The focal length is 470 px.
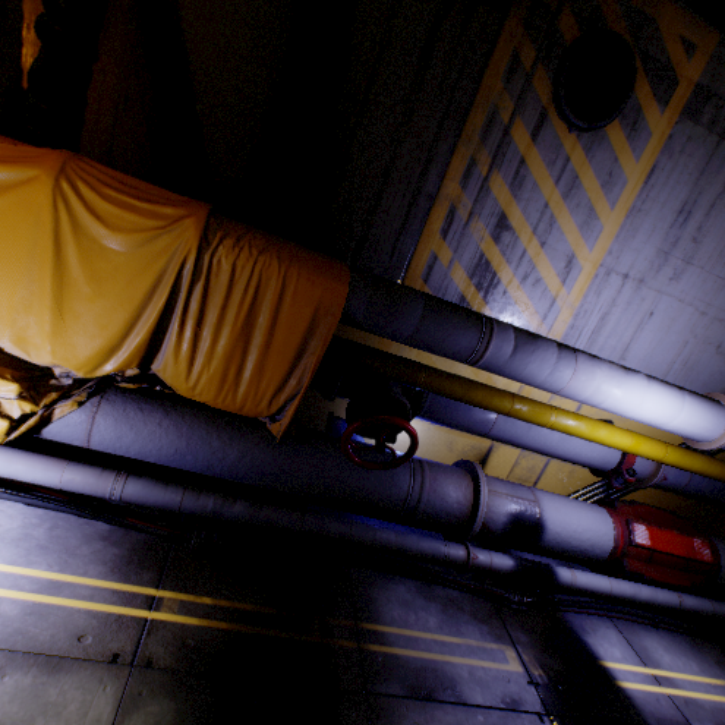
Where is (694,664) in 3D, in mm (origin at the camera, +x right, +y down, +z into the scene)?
(3412, 3103, 4594)

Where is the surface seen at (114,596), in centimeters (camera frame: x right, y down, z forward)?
(-167, 158, 302)

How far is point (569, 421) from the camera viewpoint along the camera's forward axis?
480cm

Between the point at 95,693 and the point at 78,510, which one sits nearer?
the point at 95,693

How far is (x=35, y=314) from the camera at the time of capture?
352cm

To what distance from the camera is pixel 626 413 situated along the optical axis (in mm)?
4778

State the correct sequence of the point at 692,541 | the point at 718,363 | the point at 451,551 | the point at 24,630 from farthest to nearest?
the point at 718,363
the point at 692,541
the point at 451,551
the point at 24,630

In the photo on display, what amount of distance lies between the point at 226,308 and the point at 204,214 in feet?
2.31

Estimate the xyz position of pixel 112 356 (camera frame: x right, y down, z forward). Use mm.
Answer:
(-2018, -34, 3775)

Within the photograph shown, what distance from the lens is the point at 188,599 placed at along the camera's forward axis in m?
3.20

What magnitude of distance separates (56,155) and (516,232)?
4.21 metres

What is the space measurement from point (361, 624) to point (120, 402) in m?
2.74

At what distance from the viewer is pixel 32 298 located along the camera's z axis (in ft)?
11.4

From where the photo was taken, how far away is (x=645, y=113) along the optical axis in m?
5.01

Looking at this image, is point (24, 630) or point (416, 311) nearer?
point (24, 630)

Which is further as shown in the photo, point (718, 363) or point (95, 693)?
point (718, 363)

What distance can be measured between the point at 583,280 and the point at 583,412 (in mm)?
1727

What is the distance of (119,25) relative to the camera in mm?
4165

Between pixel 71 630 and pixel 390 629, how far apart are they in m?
2.25

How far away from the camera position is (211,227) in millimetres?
3634

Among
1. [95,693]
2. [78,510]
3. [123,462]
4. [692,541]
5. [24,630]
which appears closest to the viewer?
[95,693]

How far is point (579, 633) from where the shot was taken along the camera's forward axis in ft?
14.4

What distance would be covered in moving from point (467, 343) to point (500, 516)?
1985mm
